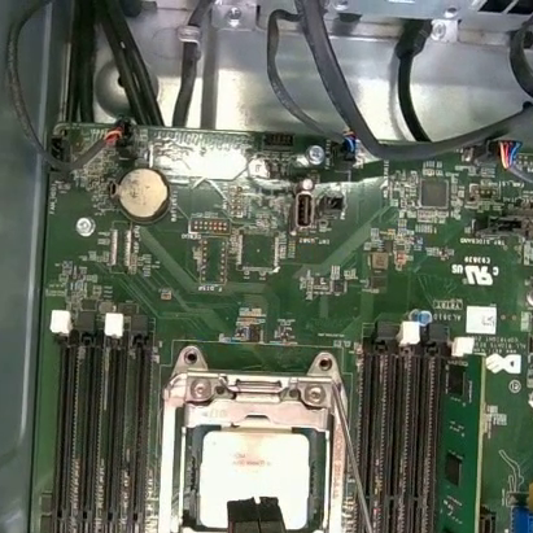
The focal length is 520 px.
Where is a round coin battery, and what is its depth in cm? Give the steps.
Position in the image: (140, 193)
Edges: (124, 174), (164, 214)
Apparent size = sqrt((164 - 124)^2 + (214 - 174)^2) = 57 px
Real size ≈ 2.3 cm
Depth = focal length * real size / apparent size = 520 * 2.3 / 57 = 21.0 cm
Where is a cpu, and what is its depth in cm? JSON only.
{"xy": [254, 476], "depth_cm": 20.4}
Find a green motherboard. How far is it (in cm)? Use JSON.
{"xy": [241, 248], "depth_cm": 21.5}
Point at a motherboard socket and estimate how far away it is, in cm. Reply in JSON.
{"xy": [253, 390], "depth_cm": 20.8}
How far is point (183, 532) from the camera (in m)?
0.204
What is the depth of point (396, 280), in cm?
21.7
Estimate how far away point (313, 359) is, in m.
0.215
